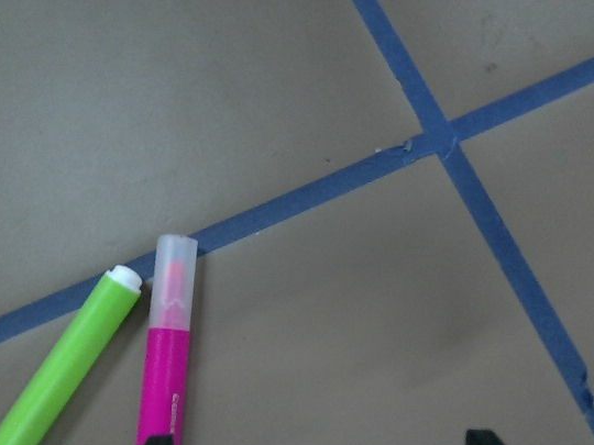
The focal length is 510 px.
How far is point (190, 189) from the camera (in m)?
0.209
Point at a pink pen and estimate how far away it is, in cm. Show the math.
Position in the image: (175, 257)
Edge pixels: (146, 348), (188, 351)
Apparent size = √((188 - 146)² + (351 - 348)²) = 42 px
True size ≈ 1.5 cm
Depth = focal length × true size / apparent size = 510 × 1.5 / 42 = 18.2 cm
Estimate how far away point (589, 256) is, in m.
0.193
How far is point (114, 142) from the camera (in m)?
0.216
